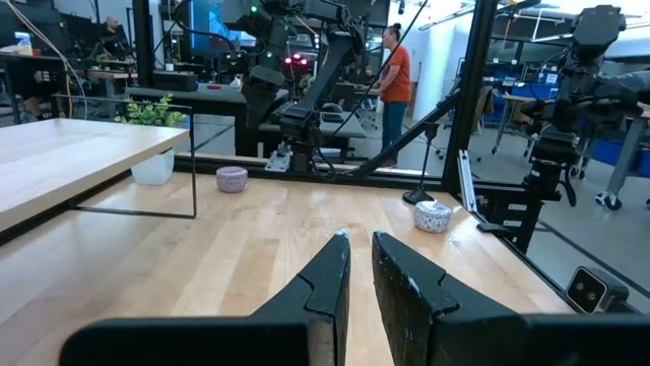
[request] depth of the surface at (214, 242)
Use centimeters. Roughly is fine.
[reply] approx. 48cm
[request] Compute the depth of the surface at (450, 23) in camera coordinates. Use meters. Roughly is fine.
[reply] approx. 4.37m
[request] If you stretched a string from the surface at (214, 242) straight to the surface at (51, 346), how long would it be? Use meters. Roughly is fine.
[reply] approx. 0.22m
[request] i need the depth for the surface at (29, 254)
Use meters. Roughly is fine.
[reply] approx. 0.41m
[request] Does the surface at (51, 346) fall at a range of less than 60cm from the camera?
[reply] yes
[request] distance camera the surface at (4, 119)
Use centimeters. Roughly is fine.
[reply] approx. 336cm
